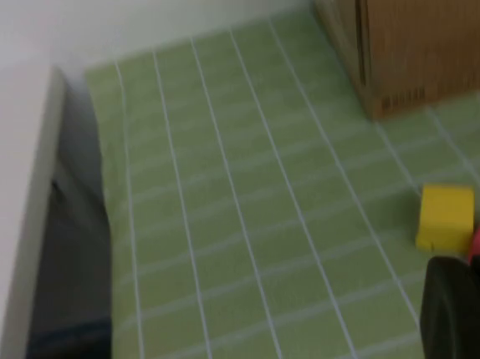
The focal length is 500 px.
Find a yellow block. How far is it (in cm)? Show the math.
Pixel: (446, 213)
Edge pixels: (443, 249), (449, 185)
Apparent span = √((449 − 443)² + (249 − 185)²) = 64 px
Physical span ≈ 4.8 cm
Distance from the camera = focal length × physical span / apparent span = 500 × 4.8 / 64 = 37.5 cm
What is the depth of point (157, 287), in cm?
42.3
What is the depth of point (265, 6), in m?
0.646
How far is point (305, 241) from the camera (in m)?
0.423
